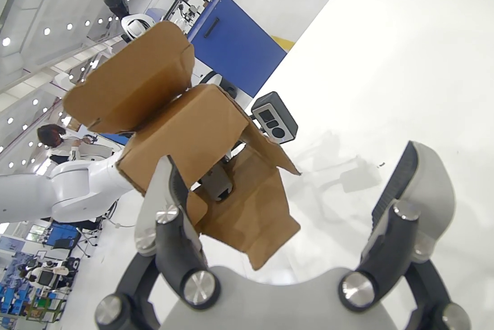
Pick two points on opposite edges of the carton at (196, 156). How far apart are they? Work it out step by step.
True span ≈ 16.1 cm
Opposite edges: (112, 57), (276, 249)
Apparent span = √((276 - 112)² + (249 - 57)²) = 253 px
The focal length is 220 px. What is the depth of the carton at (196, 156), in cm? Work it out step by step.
Distance = focal length · true span / apparent span = 220 · 16.1 / 253 = 14.0 cm
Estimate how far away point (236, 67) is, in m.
1.465
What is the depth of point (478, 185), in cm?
23.2
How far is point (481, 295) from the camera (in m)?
0.191
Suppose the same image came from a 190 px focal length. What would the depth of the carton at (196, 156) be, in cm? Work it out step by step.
Distance = focal length · true span / apparent span = 190 · 16.1 / 253 = 12.1 cm
